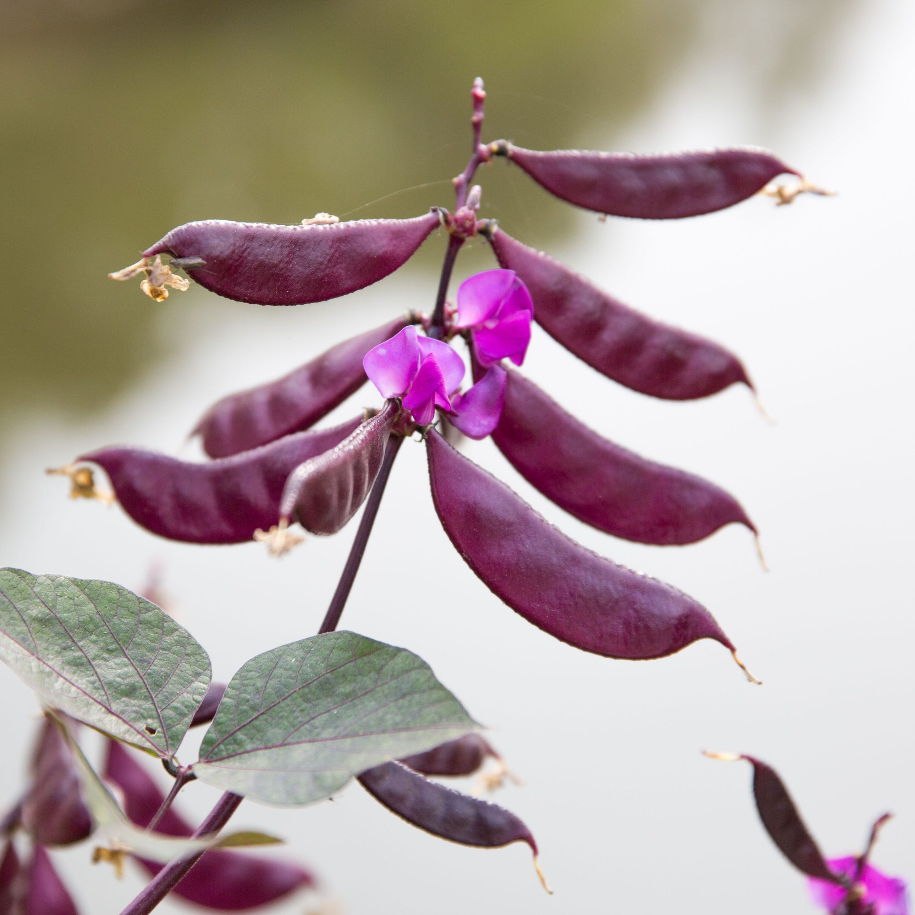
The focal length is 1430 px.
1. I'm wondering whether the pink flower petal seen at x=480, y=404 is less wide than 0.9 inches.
yes
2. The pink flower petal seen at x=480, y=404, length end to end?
0.7 inches
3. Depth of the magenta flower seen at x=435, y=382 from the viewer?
13.6 inches
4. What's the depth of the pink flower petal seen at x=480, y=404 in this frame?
14.2 inches
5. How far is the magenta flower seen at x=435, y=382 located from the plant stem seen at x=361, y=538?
1.7 inches
